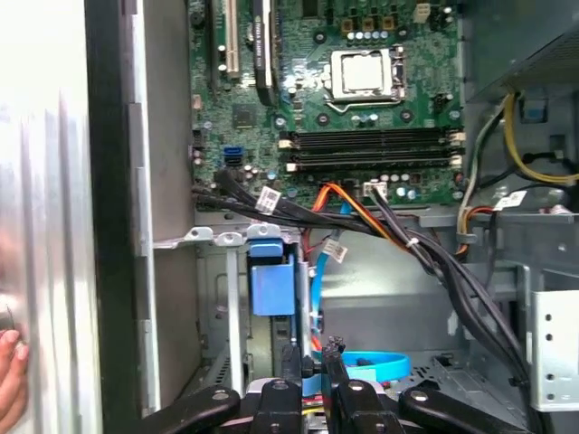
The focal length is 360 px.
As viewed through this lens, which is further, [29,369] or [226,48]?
[29,369]

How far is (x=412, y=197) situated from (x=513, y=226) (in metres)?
0.087

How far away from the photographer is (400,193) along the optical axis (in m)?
0.315

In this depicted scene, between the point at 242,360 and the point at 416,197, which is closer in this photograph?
the point at 242,360

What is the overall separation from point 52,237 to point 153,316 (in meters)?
0.245

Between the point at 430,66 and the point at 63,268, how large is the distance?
40.0cm

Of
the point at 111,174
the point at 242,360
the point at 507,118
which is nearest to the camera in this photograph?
the point at 111,174

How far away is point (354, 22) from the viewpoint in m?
0.322

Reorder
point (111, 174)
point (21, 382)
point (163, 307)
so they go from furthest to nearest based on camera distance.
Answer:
1. point (21, 382)
2. point (163, 307)
3. point (111, 174)

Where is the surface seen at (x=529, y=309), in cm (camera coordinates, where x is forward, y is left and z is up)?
(18.2, -12.3, -4.6)

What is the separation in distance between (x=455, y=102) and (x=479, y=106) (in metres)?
0.028

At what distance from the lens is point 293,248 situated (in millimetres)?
199

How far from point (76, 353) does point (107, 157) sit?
10.94 inches

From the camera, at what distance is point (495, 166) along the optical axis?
0.327m

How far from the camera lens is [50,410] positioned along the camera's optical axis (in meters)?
0.355

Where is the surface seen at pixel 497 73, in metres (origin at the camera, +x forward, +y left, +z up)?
(0.277, -0.162, 0.115)

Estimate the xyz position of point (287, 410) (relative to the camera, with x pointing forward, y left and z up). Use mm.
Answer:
(98, 1, -52)

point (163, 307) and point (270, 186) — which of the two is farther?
point (270, 186)

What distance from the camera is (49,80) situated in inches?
13.78

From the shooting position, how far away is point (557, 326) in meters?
0.176

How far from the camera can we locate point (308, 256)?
0.266 metres

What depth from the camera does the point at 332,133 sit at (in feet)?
1.040

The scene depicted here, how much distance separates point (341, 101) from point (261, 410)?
0.280 meters
